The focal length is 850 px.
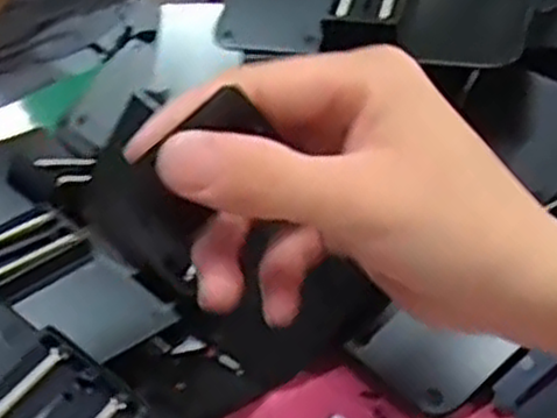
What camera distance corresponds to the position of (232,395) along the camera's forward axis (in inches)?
15.67

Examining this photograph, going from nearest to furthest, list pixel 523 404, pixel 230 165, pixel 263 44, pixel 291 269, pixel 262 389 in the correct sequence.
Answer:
pixel 230 165, pixel 291 269, pixel 523 404, pixel 262 389, pixel 263 44

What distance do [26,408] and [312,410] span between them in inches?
6.38

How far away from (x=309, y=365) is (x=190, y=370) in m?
0.057

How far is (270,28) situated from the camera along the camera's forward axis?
0.447 metres

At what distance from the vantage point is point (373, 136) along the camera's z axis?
0.803 ft

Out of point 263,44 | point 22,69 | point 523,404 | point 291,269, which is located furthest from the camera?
point 22,69

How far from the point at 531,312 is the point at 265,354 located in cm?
18.2

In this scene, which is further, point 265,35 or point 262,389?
point 265,35

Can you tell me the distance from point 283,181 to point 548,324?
3.59 inches

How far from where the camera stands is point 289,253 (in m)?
0.270

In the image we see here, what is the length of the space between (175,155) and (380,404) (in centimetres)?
19.5

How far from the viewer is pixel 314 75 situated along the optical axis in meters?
0.250

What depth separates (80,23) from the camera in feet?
3.216

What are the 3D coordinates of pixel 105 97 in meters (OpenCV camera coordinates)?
(-0.103, -0.067, 0.518)

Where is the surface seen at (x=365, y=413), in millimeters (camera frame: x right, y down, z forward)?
(39, 92, 376)

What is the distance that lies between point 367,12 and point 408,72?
189 millimetres

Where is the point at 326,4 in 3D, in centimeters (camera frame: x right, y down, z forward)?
(2.5, -10.7, 44.3)

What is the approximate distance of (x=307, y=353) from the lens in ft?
1.315

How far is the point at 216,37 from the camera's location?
0.458 metres

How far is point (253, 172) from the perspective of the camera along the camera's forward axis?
0.756 feet

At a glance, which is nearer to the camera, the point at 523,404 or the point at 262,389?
the point at 523,404
